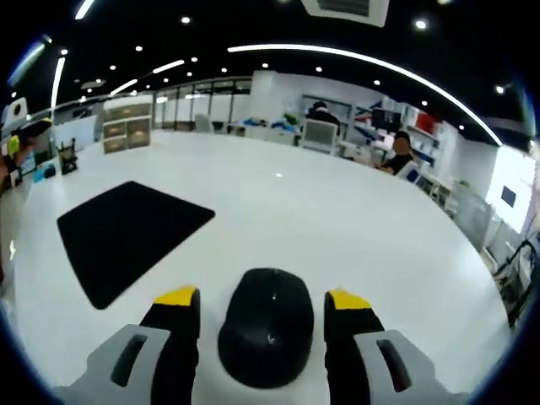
- measured depth of the point at (x=151, y=183): 31.3 centimeters
- range to the point at (x=276, y=119): 474.8 centimeters
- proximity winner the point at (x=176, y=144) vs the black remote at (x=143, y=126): no black remote visible
